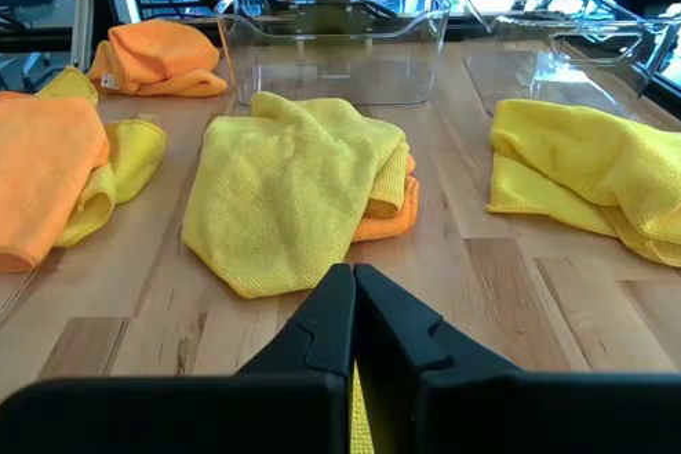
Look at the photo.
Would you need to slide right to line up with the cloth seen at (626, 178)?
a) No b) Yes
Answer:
b
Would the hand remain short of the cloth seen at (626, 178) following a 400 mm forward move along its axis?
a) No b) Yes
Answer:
a
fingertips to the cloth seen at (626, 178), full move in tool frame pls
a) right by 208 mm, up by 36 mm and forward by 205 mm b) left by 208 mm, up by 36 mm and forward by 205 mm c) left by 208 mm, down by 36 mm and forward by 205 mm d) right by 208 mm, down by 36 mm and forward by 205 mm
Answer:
d
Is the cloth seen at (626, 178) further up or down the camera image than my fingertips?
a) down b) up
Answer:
b
